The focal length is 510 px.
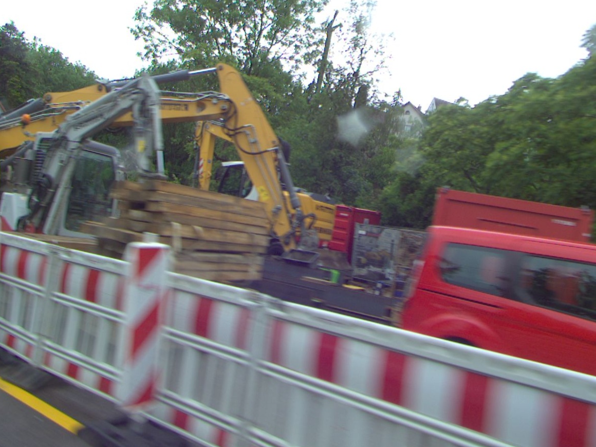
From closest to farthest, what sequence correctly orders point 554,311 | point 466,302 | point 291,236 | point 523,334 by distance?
point 523,334 < point 466,302 < point 554,311 < point 291,236

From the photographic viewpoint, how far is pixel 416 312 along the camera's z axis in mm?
5290

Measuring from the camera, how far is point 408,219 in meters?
18.7

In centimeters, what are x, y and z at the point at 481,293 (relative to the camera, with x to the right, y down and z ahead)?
(180, 65, 495)

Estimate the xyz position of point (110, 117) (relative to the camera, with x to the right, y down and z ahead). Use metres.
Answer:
(-2.72, -1.48, 7.39)

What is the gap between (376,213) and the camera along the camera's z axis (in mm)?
19889

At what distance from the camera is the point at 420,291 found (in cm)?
534

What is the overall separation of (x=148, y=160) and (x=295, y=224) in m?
4.94

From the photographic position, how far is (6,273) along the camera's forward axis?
469 centimetres

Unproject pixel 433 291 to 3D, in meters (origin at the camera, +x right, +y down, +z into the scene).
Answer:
(1.41, 0.67, 5.25)

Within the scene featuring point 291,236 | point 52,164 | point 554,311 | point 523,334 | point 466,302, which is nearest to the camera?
point 523,334

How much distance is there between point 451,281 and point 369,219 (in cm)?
1421

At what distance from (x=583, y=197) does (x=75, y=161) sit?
13.0m

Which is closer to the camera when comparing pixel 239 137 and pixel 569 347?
pixel 569 347

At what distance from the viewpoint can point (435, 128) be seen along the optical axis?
17154 mm

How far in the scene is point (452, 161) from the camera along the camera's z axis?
19.8 m

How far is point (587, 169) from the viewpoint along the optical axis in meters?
13.6

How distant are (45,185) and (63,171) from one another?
0.34 meters

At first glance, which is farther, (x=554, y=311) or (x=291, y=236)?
(x=291, y=236)

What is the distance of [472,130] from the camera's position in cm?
1581

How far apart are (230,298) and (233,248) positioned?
0.57m

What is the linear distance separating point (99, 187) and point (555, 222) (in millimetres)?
7941
